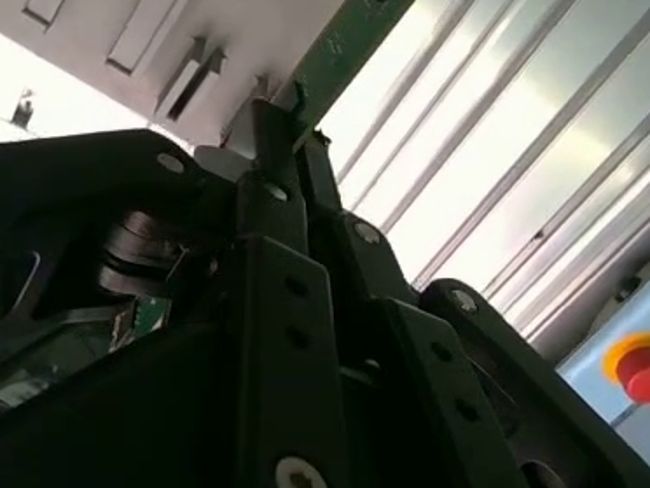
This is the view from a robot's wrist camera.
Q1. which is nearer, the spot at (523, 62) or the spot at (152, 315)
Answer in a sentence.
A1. Of the spot at (523, 62) and the spot at (152, 315), the shallower in depth is the spot at (152, 315).

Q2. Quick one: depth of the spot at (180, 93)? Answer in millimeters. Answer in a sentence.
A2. From the viewpoint of this photo, the spot at (180, 93) is 318 millimeters away.

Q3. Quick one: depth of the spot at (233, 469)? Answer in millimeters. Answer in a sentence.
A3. The z-distance from the camera to the spot at (233, 469) is 64 millimeters.

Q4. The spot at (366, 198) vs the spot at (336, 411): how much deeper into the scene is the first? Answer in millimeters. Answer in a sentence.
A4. The spot at (366, 198) sits deeper in the scene than the spot at (336, 411), by 304 millimeters.

